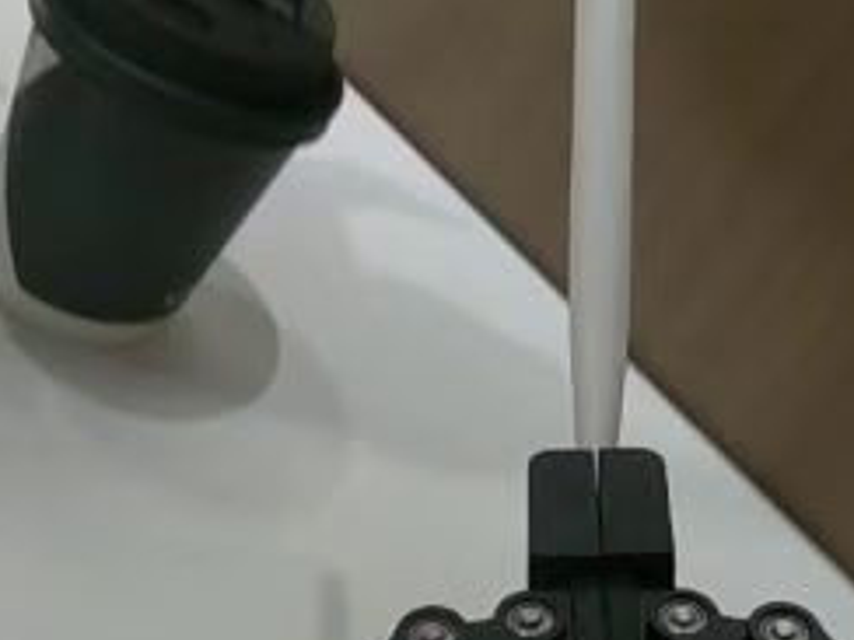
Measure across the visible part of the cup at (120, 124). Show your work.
Physical span ≈ 7.1 cm
Endpoints: (14, 101), (280, 160)
Span in pixels = √((280 − 14)² + (160 − 101)²) = 272 px
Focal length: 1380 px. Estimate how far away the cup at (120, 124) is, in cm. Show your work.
Distance = focal length × physical span / span in pixels = 1380 × 7.1 / 272 = 36.0 cm
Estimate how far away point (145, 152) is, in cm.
35.0
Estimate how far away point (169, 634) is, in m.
0.335
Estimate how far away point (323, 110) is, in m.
0.373
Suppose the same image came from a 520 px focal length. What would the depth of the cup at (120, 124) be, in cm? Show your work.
Distance = focal length × physical span / span in pixels = 520 × 7.1 / 272 = 13.6 cm
